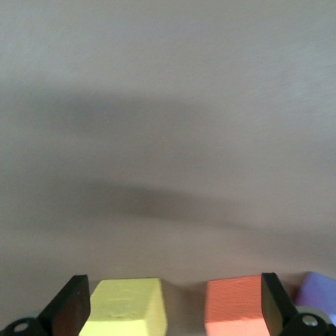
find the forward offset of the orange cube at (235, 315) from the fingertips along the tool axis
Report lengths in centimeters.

7.2

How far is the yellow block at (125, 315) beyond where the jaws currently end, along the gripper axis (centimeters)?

8.1

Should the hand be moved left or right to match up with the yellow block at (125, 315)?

left

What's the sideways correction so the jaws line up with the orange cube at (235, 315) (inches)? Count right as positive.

+1.8

